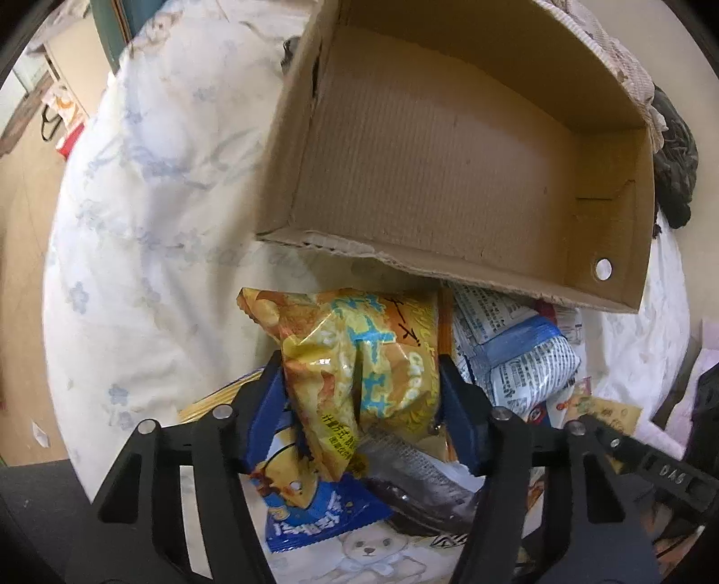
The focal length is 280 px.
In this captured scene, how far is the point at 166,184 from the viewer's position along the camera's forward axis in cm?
14.7

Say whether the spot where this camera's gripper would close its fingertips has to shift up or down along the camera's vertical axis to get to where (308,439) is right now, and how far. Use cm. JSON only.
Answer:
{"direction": "down", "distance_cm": 2.5}

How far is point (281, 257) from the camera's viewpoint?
0.16m

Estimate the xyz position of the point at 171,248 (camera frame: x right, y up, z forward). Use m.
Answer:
(-0.117, 0.024, 0.142)

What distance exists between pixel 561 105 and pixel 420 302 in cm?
24.9

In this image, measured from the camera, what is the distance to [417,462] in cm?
11.9

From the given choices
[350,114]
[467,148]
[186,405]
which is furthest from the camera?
[467,148]

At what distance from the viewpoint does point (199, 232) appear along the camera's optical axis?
149mm

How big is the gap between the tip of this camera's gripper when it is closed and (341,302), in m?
0.04

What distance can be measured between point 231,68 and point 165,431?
287 mm

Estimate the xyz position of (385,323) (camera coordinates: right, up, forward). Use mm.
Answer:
(9, -14, 106)

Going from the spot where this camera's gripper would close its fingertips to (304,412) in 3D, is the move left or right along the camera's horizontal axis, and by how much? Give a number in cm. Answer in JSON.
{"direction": "left", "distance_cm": 2.1}

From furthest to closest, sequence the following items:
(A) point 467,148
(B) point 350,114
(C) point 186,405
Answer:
(A) point 467,148
(B) point 350,114
(C) point 186,405

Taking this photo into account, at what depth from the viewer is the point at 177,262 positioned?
0.14 m

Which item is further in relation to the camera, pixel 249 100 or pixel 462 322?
pixel 249 100

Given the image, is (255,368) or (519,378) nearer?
(519,378)

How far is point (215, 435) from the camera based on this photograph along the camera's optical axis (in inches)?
2.37

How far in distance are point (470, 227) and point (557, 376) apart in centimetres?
12.6

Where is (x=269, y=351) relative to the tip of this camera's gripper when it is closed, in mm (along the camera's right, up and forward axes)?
(-51, -1, 15)

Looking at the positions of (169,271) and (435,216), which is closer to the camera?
(169,271)

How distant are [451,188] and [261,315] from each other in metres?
0.16

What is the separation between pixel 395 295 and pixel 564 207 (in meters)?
0.23

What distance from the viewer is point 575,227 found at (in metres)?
0.22

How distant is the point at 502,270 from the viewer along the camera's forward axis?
19.5cm

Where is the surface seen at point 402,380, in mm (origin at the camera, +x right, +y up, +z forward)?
(15, -34, 97)

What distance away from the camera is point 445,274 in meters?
0.09

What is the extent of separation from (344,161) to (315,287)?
0.09 metres
